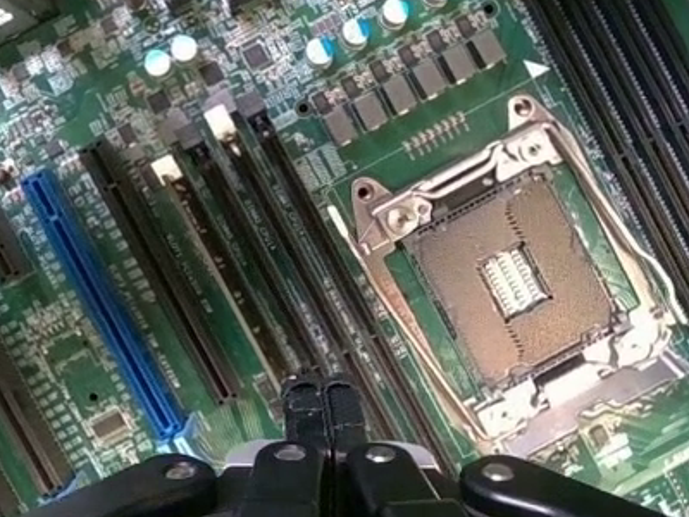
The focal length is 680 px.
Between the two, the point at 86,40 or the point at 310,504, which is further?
the point at 86,40

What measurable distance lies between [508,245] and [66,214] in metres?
0.138

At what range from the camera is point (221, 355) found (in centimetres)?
21.2

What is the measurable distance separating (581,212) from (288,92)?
0.100 metres

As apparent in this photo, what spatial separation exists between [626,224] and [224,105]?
0.434 ft

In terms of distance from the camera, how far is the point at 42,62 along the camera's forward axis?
0.661 ft

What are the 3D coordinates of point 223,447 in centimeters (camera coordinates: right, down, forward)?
(-3.9, 6.0, 21.9)

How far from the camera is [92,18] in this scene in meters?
0.202

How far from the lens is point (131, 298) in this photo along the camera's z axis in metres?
0.211

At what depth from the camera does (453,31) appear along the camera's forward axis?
214mm

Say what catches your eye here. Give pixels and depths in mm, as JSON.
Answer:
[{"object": "empty CPU socket", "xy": [502, 280], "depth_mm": 222}]

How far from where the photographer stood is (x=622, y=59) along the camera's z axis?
0.220 meters

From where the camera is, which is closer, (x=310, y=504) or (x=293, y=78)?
(x=310, y=504)

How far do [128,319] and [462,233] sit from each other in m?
0.108

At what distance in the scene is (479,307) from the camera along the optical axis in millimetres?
221

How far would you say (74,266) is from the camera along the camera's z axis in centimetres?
19.8

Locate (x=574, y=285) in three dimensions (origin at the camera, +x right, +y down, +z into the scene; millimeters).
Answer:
(72, 8, 224)
